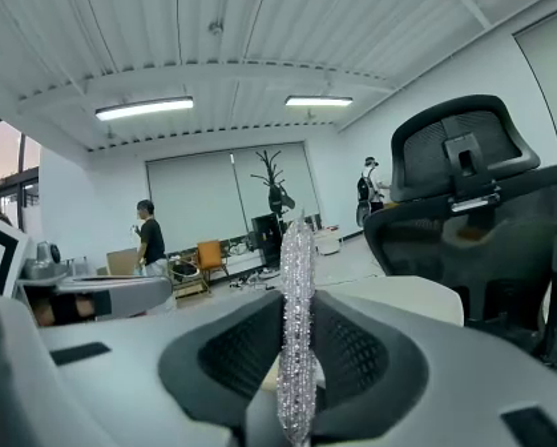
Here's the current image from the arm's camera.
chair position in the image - (477, 204)
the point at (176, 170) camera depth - 12.1 ft
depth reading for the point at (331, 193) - 14.5 ft
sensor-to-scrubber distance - 0.3 ft
